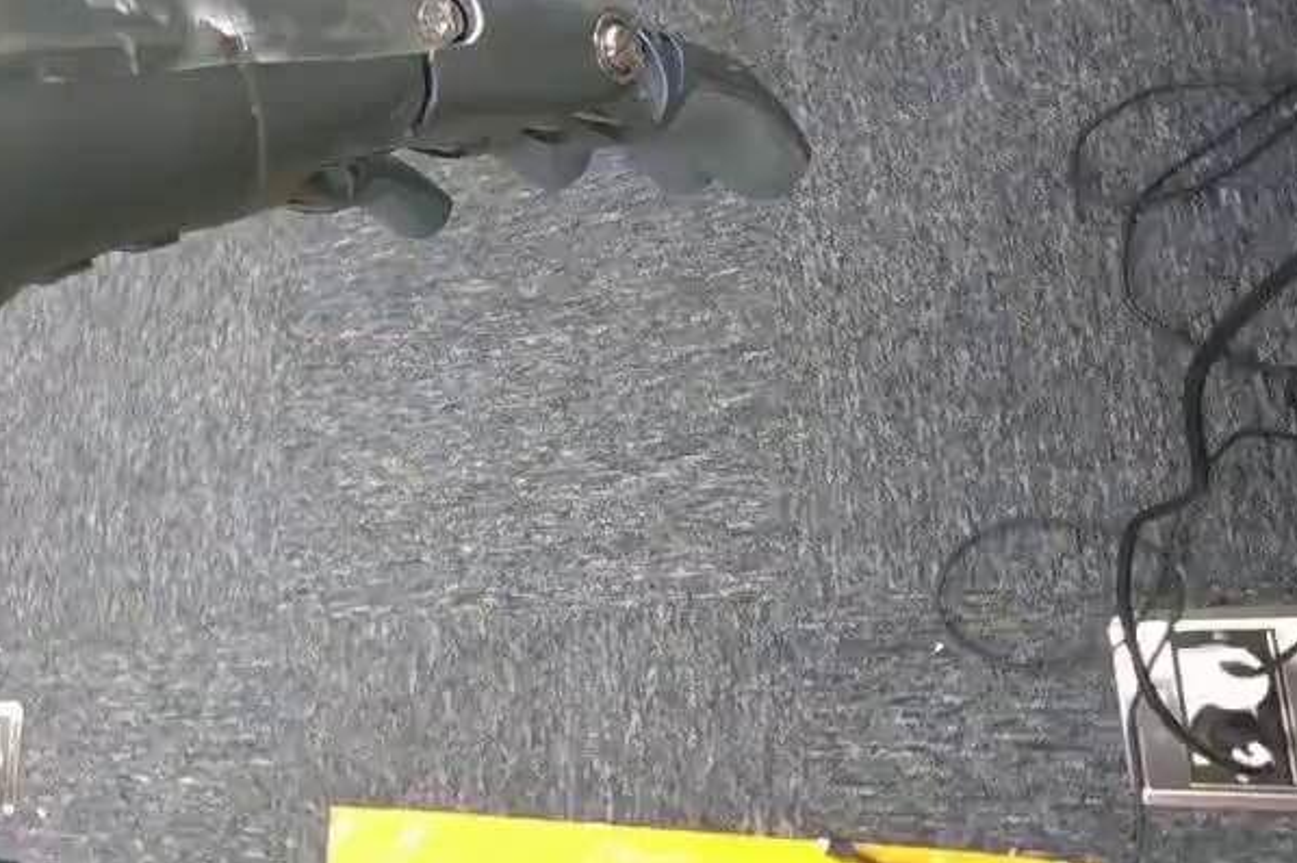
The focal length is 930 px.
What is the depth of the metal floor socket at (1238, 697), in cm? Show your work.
Physical size ≈ 11.1 cm
Endpoints: (1227, 609), (1252, 807)
Apparent size = √((1252 - 1227)² + (807 - 609)²) = 200 px
Distance = focal length × physical size / apparent size = 930 × 11.1 / 200 = 51.6 cm
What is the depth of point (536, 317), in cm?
78.3
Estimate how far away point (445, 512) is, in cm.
78.6
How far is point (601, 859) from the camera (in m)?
0.68
